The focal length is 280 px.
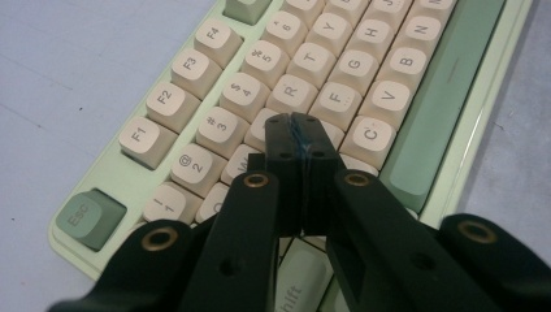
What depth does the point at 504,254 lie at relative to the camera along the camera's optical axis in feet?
0.184

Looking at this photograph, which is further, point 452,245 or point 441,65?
point 441,65

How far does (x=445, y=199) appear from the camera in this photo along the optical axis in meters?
0.105

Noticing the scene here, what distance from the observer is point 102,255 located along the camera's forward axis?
0.359 feet

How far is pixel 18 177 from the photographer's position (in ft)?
0.542

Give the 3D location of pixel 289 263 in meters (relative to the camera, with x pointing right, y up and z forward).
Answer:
(0.005, -0.037, 0.097)

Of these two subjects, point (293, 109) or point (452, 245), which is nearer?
point (452, 245)

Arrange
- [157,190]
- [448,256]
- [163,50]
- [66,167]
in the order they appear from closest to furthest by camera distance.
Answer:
[448,256], [157,190], [66,167], [163,50]

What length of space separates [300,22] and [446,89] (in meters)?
0.069

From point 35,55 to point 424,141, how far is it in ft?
0.848

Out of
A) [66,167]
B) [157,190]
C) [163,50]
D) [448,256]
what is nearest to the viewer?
[448,256]

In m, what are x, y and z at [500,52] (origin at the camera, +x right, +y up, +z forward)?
(0.099, 0.046, 0.123)

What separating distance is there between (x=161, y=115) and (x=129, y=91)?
0.251ft

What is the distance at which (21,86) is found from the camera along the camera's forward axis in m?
0.193

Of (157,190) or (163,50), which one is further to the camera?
(163,50)

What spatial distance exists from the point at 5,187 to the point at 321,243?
187 mm

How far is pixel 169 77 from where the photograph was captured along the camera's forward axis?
0.133m

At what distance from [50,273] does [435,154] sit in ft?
0.611

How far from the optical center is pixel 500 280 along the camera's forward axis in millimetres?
51

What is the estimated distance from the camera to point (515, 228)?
0.116 m

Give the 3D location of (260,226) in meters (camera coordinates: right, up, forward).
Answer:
(-0.003, -0.015, 0.061)

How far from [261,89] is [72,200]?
0.087 m

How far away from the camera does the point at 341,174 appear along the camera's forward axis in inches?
3.14
